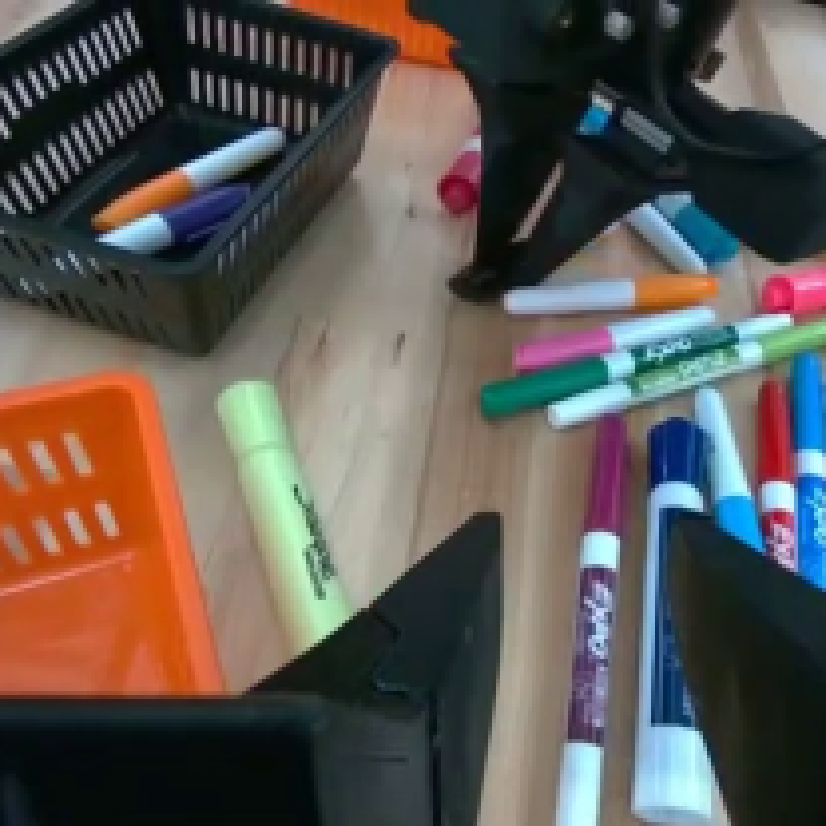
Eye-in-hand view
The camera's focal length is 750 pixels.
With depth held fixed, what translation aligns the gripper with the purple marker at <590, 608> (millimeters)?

9 to the right and 63 down

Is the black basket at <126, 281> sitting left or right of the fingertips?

left

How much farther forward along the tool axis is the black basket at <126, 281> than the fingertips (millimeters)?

120

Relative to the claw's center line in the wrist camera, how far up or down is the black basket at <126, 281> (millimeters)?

20 up

